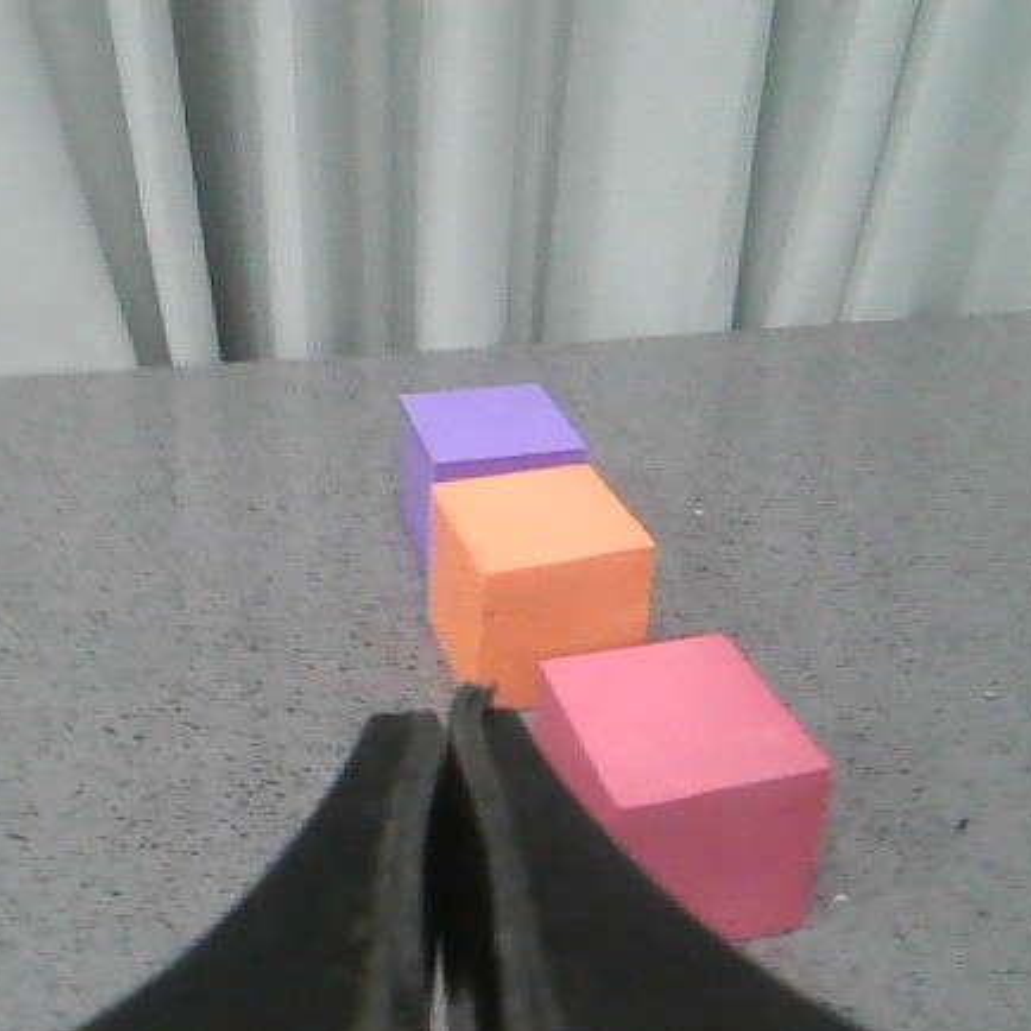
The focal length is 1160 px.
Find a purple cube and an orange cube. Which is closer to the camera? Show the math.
Purple cube: pixel (462, 433), depth ≈ 45.1 cm
Orange cube: pixel (540, 552), depth ≈ 37.8 cm
Comparison: 37.8 < 45.1
Closer to the camera: orange cube
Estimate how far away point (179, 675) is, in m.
0.42
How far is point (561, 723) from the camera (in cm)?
31.6
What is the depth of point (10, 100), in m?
0.57
